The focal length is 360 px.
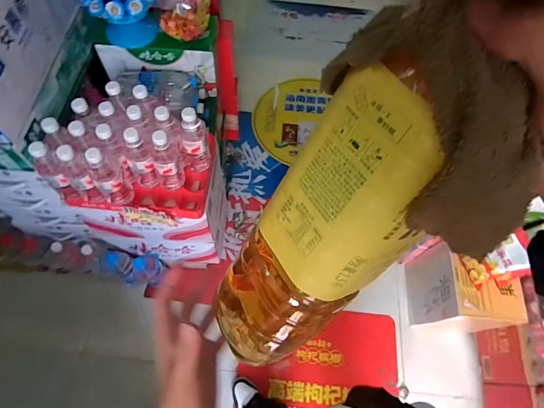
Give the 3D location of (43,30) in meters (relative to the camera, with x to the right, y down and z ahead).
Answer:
(-0.506, -0.384, 0.778)

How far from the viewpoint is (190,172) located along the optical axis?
0.98m

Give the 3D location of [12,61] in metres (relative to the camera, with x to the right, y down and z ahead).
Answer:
(-0.511, -0.282, 0.694)

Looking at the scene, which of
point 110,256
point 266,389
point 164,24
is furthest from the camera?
point 266,389

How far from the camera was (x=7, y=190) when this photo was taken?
95.3 centimetres

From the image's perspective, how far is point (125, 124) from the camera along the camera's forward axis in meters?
0.88

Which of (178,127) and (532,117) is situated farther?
(178,127)

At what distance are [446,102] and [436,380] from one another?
1.49m

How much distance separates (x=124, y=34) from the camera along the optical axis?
974 millimetres

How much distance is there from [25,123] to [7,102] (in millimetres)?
72

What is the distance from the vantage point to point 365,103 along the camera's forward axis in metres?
0.17

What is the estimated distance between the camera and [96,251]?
4.135ft

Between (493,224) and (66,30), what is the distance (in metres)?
1.02

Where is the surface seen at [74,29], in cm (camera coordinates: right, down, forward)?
(-50.4, -44.7, 89.8)

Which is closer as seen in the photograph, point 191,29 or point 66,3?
point 66,3

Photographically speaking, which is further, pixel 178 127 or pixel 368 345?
pixel 368 345

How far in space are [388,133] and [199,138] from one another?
748 mm

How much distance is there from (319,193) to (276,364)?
1324 mm

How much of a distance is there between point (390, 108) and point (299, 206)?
78 mm

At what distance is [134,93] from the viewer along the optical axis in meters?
0.85

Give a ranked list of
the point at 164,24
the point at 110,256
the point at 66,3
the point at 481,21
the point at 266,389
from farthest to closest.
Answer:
1. the point at 266,389
2. the point at 110,256
3. the point at 164,24
4. the point at 66,3
5. the point at 481,21

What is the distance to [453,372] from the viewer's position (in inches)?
51.91

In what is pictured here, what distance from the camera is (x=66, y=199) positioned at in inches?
36.94
